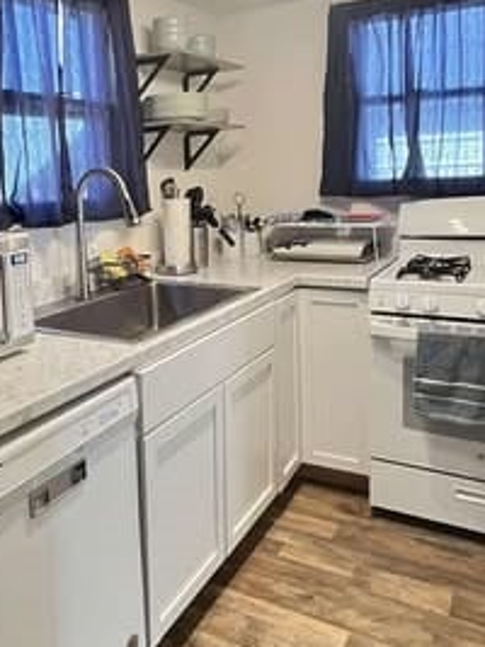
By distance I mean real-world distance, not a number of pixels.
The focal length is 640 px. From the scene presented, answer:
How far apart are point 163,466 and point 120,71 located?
62.6 inches

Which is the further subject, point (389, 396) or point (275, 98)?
point (275, 98)

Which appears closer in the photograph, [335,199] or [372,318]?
[372,318]

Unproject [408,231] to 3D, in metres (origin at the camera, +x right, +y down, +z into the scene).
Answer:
(0.73, -0.45, 3.07)

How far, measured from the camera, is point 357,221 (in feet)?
10.0

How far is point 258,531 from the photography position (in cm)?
257

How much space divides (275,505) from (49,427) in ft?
5.38

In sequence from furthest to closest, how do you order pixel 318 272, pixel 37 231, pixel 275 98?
1. pixel 275 98
2. pixel 318 272
3. pixel 37 231

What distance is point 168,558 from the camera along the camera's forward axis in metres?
1.86

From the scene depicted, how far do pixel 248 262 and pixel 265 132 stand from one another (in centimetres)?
81

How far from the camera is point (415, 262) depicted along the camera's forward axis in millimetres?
2807

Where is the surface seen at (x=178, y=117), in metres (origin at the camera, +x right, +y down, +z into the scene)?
(-0.29, -0.92, 2.69)

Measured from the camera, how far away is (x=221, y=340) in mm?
2058

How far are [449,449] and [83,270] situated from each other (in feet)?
4.82

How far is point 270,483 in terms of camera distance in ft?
8.43

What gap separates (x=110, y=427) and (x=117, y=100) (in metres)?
1.51

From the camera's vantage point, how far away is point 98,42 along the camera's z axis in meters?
2.33

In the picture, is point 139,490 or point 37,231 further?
point 37,231

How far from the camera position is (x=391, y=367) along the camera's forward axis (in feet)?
8.34

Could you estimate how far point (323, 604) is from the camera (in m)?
2.19

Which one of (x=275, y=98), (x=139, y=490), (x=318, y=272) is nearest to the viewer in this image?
(x=139, y=490)

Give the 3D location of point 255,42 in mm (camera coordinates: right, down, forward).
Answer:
(55, -1514, 3291)

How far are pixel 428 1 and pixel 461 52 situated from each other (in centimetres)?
28
